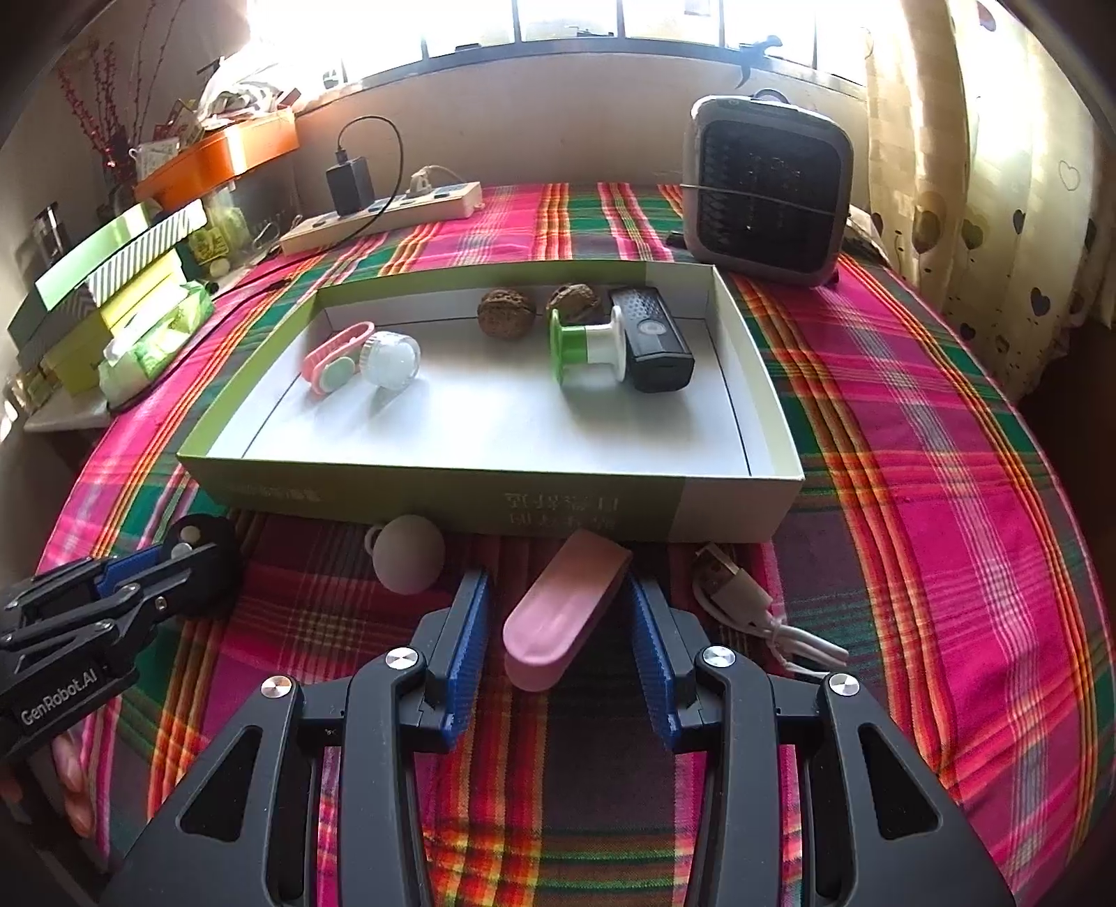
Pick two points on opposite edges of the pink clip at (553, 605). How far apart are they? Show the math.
True size ≈ 2.0 cm
Edges: (529, 588), (591, 632)
Apparent size = √((591 - 529)² + (632 - 588)²) = 76 px
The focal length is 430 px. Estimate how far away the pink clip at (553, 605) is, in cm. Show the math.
Distance = focal length × true size / apparent size = 430 × 2.0 / 76 = 11.3 cm
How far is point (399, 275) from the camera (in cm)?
21.5
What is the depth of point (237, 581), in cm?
13.1
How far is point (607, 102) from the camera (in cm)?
41.3
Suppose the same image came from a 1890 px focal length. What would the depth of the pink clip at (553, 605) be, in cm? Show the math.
Distance = focal length × true size / apparent size = 1890 × 2.0 / 76 = 49.7 cm
